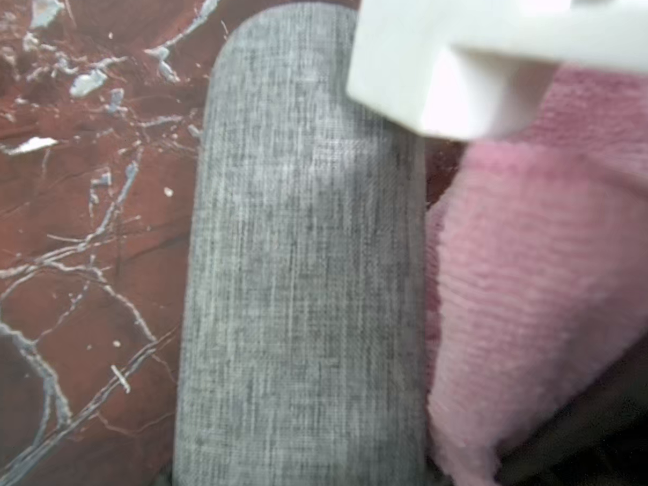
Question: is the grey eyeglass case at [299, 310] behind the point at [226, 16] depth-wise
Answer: no

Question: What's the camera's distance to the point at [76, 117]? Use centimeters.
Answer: 12.2 centimeters

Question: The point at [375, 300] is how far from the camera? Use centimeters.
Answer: 8.9 centimeters

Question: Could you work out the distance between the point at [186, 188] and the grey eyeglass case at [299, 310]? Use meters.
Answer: 0.065 meters

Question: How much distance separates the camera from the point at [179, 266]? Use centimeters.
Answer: 11.7 centimeters

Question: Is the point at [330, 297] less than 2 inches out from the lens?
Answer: no

